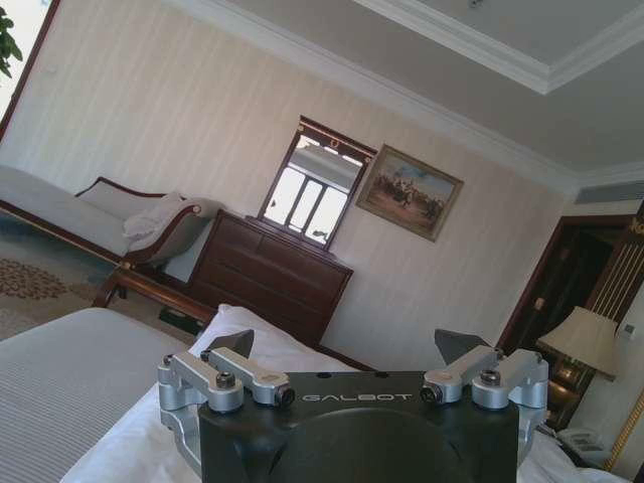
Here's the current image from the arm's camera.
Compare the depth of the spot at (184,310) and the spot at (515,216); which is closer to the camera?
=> The spot at (184,310)
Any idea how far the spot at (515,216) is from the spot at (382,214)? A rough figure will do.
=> 4 feet
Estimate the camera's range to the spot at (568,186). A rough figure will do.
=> 11 feet
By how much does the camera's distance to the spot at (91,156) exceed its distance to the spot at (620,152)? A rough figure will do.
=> 2 feet
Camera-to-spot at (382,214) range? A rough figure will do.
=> 11 feet
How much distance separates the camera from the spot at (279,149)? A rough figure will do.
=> 11 feet
